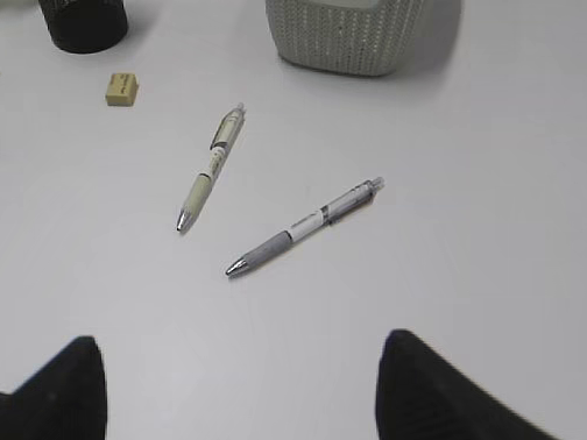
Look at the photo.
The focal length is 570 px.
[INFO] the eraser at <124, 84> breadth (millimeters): 26
